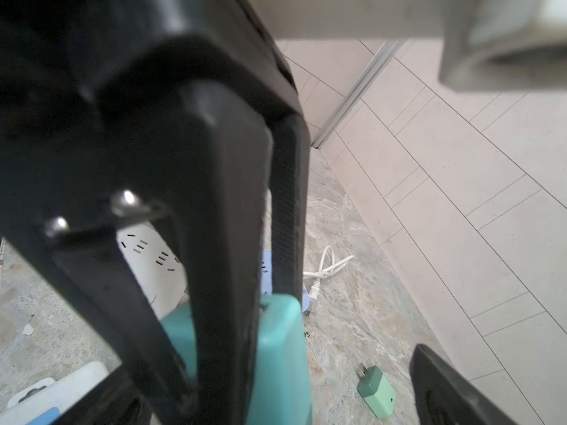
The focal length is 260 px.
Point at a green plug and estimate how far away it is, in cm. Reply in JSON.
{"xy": [377, 392], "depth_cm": 35.1}
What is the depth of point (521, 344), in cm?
50.5
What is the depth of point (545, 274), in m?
0.490
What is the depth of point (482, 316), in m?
0.553
